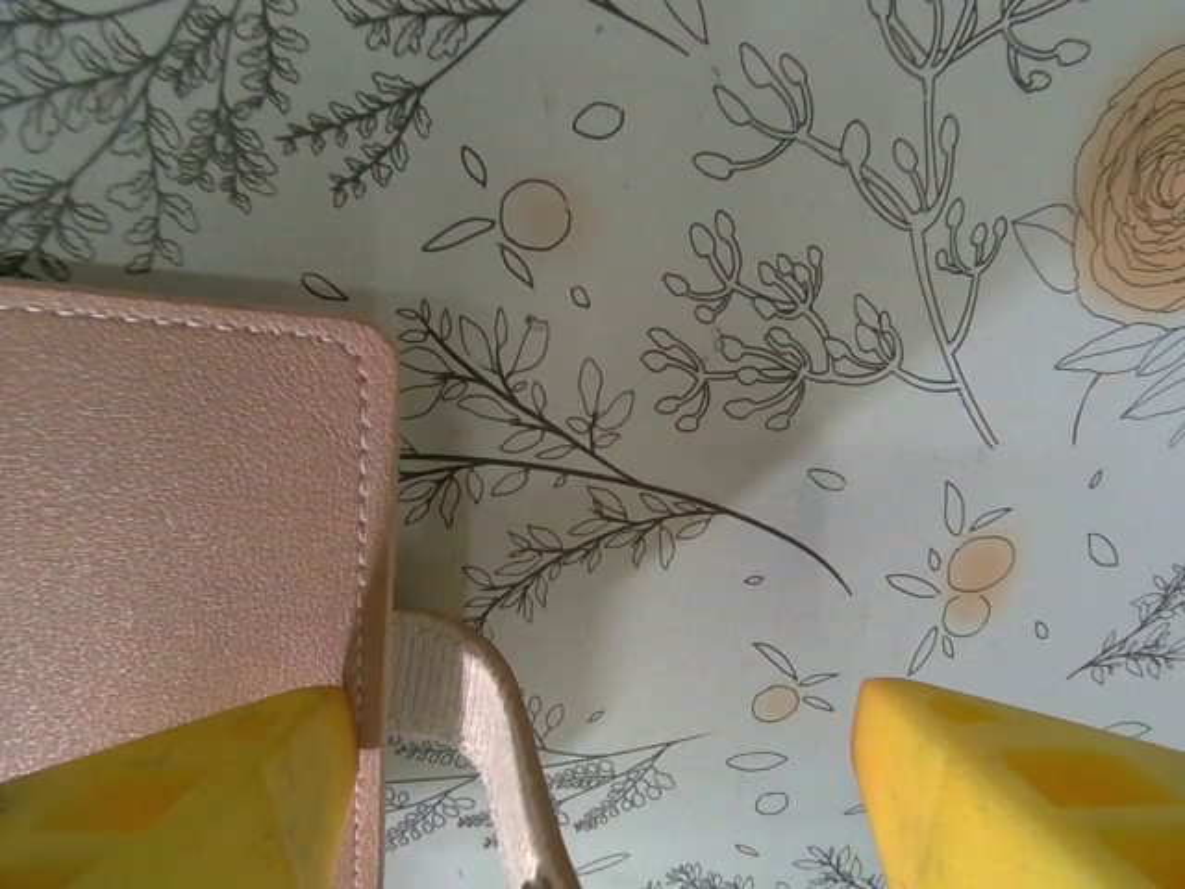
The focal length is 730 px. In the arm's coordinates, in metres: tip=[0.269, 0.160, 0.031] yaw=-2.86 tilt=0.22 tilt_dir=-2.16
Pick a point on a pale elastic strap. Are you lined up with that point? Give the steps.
Pale elastic strap: pixel (465, 732)
Going straight down, the gripper lands at: (582, 633)
Offset right in the image: about -0.019 m
Offset up in the image: about -0.011 m
Image right, in the arm's axes = (cos(yaw), sin(yaw)) = (cos(-2.86), sin(-2.86)) = (-0.961, -0.278)
Image up, in the arm's axes = (-sin(yaw), cos(yaw)) = (0.278, -0.961)
Move = offset right * image right + offset up * image up = -0.019 * (-0.961, -0.278) + (-0.011) * (0.278, -0.961) = (0.015, 0.016) m
Target = tip + move = (0.269, 0.160) + (0.015, 0.016) = (0.284, 0.176) m
Length of the move = sqrt(0.015^2 + 0.016^2) = 0.022 m
Lined up (within 0.02 m)? 0.022 >= 0.02, so no
